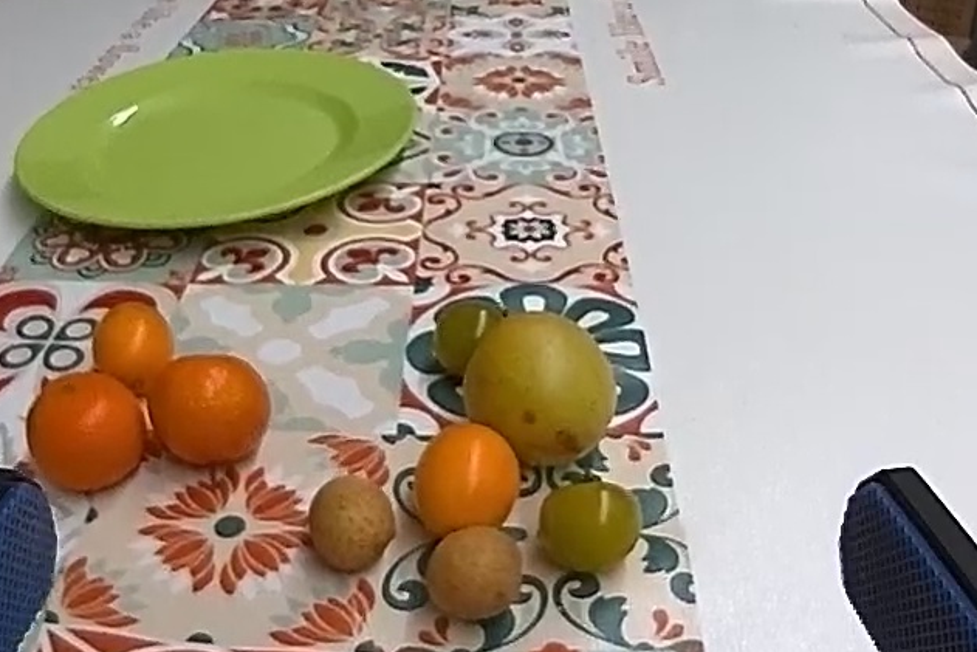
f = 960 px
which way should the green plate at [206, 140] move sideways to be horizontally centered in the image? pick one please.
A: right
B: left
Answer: A: right
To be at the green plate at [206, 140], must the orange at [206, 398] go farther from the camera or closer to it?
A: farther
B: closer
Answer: A: farther
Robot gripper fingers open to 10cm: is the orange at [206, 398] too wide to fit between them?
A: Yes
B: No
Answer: B: No
